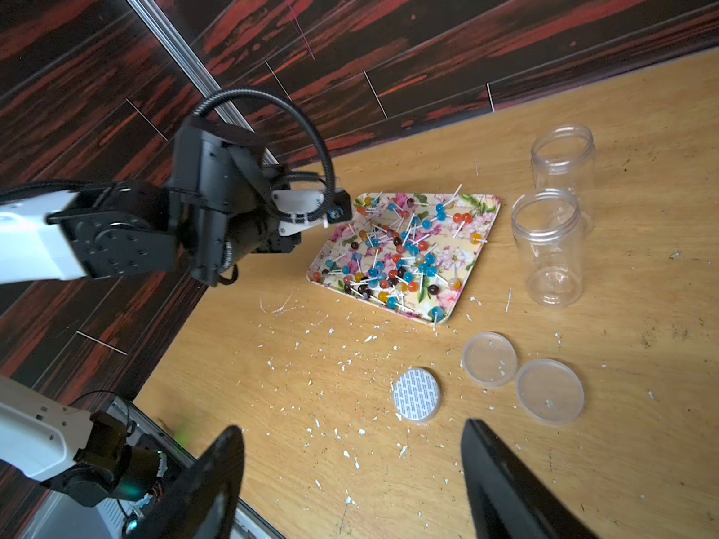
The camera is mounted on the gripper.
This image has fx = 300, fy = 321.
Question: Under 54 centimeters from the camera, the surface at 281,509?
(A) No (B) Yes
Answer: B

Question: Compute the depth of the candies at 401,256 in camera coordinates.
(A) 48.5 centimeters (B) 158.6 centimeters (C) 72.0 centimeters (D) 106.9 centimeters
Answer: A

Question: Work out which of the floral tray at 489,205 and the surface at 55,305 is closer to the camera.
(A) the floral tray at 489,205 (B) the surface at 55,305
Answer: A

